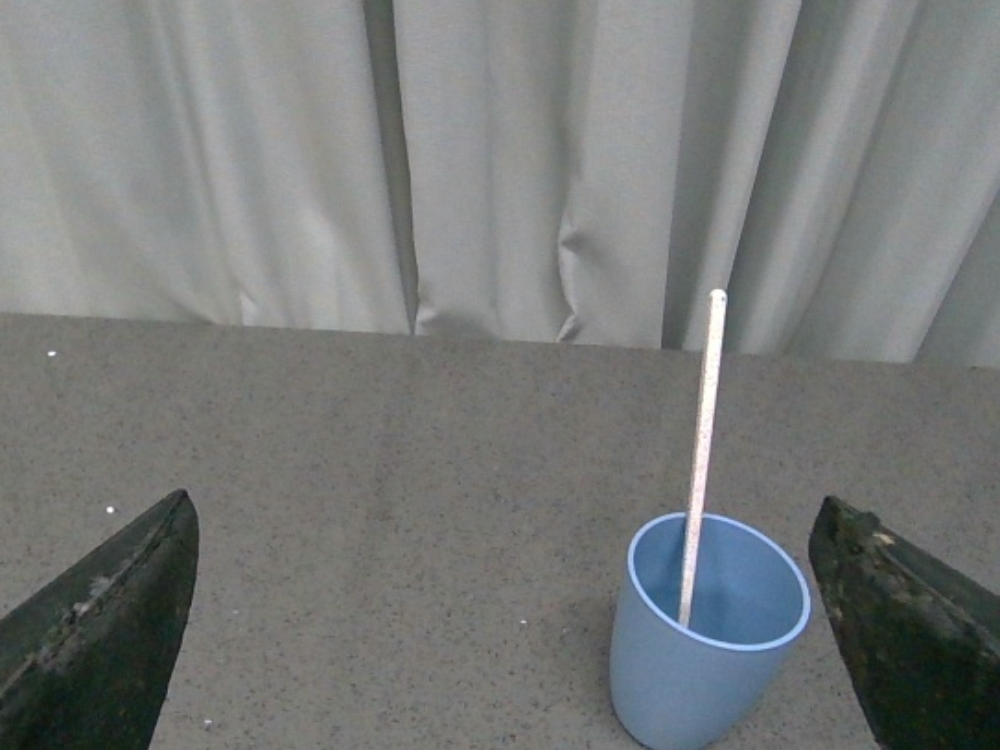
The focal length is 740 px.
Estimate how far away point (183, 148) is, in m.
0.60
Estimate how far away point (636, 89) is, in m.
0.56
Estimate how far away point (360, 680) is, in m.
0.39
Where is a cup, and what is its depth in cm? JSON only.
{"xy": [684, 686], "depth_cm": 31.9}
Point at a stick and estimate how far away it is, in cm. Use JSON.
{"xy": [713, 341], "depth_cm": 31.1}
